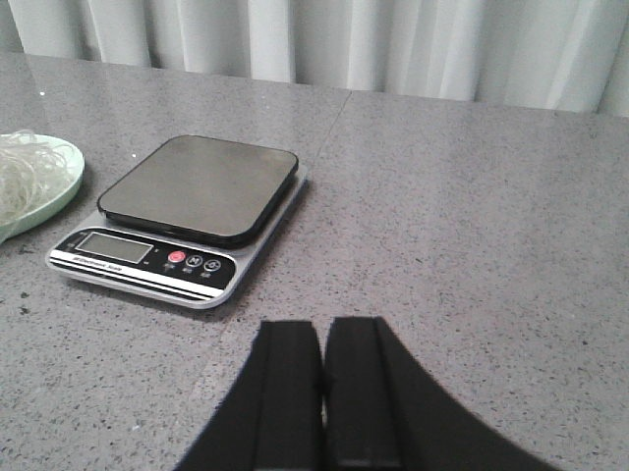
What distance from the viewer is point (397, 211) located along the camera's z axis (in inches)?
17.77

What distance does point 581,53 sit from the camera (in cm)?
60.7

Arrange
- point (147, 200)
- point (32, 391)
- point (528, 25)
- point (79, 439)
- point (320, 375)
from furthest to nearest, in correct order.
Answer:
point (528, 25) → point (147, 200) → point (32, 391) → point (79, 439) → point (320, 375)

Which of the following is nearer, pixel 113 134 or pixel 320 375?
pixel 320 375

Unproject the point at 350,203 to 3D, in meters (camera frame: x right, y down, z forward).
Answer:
(0.037, -0.020, 0.461)

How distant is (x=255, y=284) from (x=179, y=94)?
1.343 ft

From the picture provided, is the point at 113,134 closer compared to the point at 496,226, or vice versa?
the point at 496,226

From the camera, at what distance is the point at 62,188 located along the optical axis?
446mm

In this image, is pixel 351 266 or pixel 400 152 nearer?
pixel 351 266

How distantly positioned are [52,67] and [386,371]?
0.835 meters

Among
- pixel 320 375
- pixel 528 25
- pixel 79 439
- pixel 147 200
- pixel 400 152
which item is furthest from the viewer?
pixel 528 25

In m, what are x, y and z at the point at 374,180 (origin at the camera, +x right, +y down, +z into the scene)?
(0.065, -0.045, 0.497)

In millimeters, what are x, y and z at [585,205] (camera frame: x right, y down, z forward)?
(259, -18, 463)

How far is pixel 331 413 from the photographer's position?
79 millimetres

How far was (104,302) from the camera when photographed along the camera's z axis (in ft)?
1.172

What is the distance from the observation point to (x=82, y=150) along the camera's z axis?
1.778 ft

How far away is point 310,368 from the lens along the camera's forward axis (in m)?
0.089

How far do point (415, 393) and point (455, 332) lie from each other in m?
0.272

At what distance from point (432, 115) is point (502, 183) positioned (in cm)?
17.4

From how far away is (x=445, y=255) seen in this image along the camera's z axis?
39.9 centimetres

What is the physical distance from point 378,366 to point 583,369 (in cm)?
27.9

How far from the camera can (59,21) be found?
31.62 inches

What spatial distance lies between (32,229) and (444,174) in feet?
1.299
